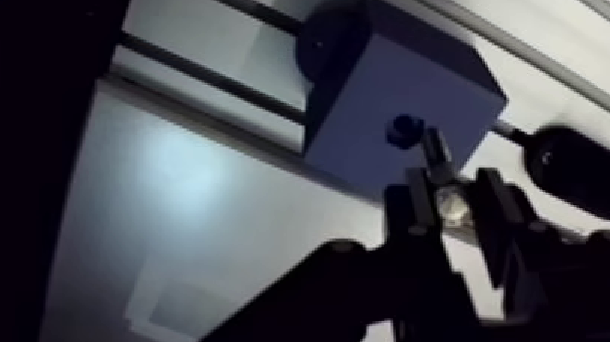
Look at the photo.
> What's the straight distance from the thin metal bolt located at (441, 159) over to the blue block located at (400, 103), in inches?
roughly 3.4 in
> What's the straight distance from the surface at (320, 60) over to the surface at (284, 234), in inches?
roughly 5.0 in
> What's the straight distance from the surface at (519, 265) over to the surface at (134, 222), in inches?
roughly 12.0 in
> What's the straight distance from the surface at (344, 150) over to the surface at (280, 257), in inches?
roughly 5.6 in
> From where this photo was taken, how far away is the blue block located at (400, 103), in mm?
roughly 262 mm
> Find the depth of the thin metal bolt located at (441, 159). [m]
roughly 0.181 m
